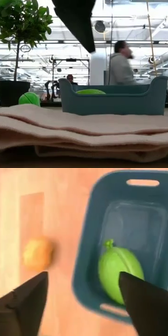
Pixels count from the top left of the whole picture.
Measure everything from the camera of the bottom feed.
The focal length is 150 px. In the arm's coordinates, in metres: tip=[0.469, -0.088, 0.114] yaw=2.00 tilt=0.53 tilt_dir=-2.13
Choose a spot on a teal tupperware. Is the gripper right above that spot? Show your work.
Teal tupperware: pixel (135, 238)
Spot straight below the gripper: (99, 274)
Error right in the picture: about 0.044 m
Error up in the picture: about 0.047 m
Picture right, in the arm's axes = (cos(yaw), sin(yaw)) = (cos(2.00), sin(2.00)) = (-0.416, 0.909)
Picture up, in the arm's axes = (-sin(yaw), cos(yaw)) = (-0.909, -0.416)
Move = error right * picture right + error up * picture up = 0.044 * (-0.416, 0.909) + 0.047 * (-0.909, -0.416) = (-0.061, 0.020) m
Goal = tip + move = (0.469, -0.088) + (-0.061, 0.020) = (0.408, -0.068) m
Distance to move = sqrt((-0.061)^2 + 0.020^2) = 0.064 m
Lined up (within 0.02 m)? 0.064 >= 0.02, so no
